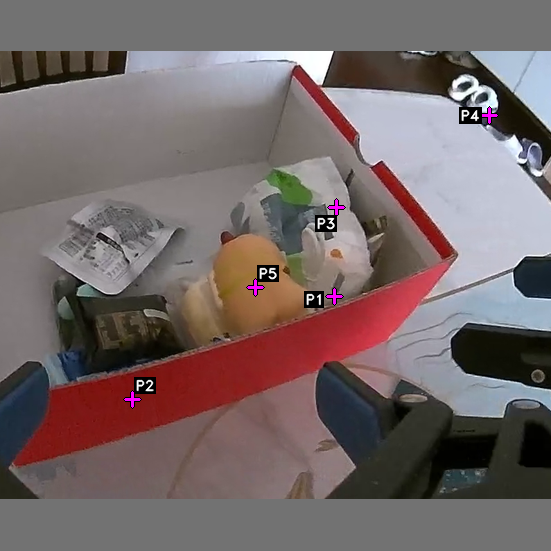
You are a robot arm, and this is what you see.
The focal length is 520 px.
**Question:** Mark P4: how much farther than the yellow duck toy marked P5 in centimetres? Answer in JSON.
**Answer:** {"estimate_cm": 197.2}

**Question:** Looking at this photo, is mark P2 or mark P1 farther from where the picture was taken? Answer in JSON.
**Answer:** {"estimate": "mark P1"}

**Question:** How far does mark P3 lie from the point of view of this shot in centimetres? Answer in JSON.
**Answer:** {"estimate_cm": 35.5}

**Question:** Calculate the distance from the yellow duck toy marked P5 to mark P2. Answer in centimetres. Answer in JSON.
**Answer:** {"estimate_cm": 8.9}

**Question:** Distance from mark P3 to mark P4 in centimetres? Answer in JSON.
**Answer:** {"estimate_cm": 225.4}

